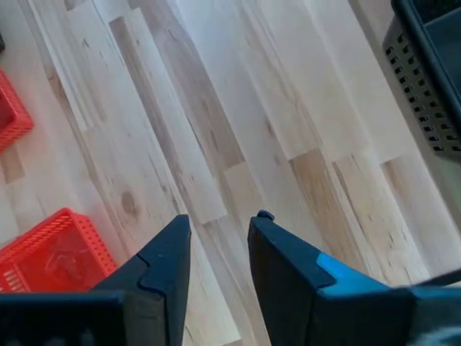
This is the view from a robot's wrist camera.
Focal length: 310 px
- Distance the end effector must still advance to draw even with the black basket at (450, 131) (cm)?
- roughly 6.7 cm
- Give me the side offset to the black basket at (450, 131), measured from the fingertips. Give it in cm.
- right by 12.9 cm
